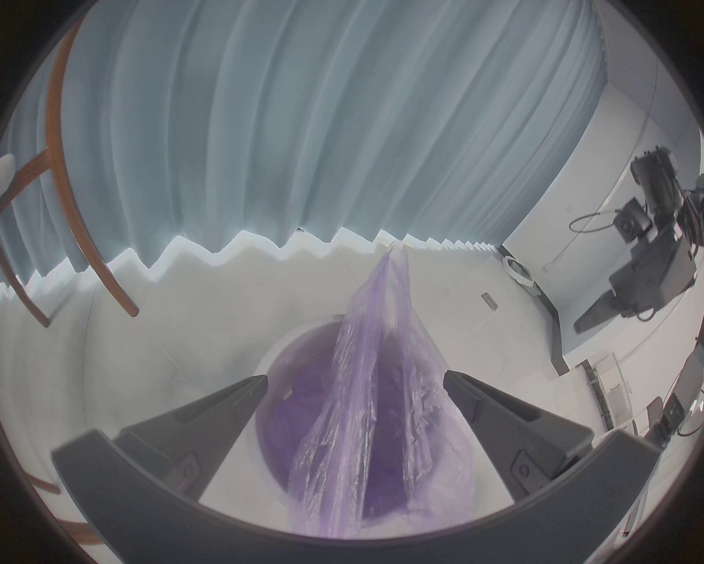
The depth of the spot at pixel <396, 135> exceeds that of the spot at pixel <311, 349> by 0.265 m.
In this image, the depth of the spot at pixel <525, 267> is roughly 1.547 m.
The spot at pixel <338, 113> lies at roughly 0.375 m from the camera.
